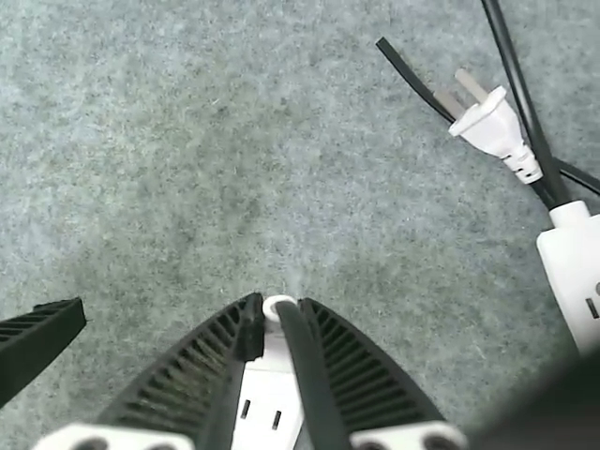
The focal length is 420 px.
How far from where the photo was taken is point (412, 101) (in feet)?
0.621

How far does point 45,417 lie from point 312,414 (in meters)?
0.163

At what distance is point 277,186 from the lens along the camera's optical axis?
19.0 centimetres

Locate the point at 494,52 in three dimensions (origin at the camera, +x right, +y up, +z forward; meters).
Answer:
(0.082, 0.077, 0.189)

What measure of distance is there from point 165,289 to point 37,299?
0.062 metres

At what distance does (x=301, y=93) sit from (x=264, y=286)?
91mm

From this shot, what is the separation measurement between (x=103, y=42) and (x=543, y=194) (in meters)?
0.221

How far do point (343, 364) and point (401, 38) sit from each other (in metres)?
0.158

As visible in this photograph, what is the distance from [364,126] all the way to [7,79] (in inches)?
7.45

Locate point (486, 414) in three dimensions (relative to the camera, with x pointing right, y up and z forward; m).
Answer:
(0.066, -0.071, 0.160)

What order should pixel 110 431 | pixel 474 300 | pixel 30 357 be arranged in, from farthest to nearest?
pixel 474 300 > pixel 30 357 > pixel 110 431

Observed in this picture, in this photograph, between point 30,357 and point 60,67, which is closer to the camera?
point 30,357

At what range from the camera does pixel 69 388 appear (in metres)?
0.184

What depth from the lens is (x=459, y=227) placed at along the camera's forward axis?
17.5 centimetres

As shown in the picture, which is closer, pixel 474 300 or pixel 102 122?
pixel 474 300

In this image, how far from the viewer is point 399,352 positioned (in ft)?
0.551

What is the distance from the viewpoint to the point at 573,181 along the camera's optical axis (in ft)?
0.564

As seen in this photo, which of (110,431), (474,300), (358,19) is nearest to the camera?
(110,431)

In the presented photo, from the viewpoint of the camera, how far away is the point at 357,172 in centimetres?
18.6

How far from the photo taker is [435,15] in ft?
0.643

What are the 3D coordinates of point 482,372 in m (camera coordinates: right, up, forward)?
(0.066, -0.056, 0.163)

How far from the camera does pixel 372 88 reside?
0.193 m

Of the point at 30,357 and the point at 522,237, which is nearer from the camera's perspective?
the point at 30,357
